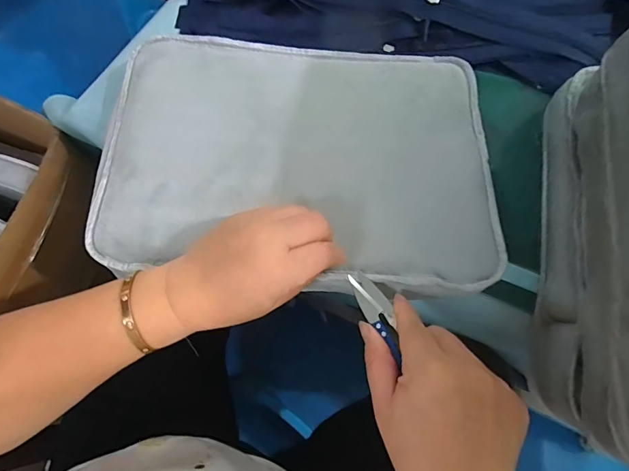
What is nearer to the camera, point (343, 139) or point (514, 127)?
point (343, 139)

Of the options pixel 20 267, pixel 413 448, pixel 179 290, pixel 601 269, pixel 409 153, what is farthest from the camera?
pixel 20 267

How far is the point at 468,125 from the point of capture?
37.8 centimetres

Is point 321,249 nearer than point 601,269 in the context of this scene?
Yes

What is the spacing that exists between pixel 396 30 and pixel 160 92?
0.919ft

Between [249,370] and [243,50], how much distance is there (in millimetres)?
794

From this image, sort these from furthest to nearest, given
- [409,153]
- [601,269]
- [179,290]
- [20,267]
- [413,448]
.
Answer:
[20,267], [409,153], [601,269], [179,290], [413,448]

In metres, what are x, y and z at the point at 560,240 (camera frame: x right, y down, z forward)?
(0.220, 0.005, 0.363)

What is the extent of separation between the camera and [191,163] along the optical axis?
0.342 meters

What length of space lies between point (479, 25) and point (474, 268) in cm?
30.7

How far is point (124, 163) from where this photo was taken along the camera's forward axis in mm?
342

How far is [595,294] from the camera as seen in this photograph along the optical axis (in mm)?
304

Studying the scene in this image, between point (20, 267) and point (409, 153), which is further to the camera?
point (20, 267)

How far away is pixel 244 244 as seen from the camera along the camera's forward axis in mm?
246

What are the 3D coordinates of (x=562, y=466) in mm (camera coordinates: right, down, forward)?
(605, 571, 991)

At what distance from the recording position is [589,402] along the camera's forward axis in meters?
0.289

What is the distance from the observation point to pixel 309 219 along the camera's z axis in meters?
0.270

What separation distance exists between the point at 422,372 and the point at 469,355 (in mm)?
38

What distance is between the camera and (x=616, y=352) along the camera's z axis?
274mm

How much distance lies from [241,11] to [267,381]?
83.5cm

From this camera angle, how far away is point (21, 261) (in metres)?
0.422

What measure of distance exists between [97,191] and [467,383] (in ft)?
1.101

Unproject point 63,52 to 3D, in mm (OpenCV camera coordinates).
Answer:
(-1187, -865, 1675)
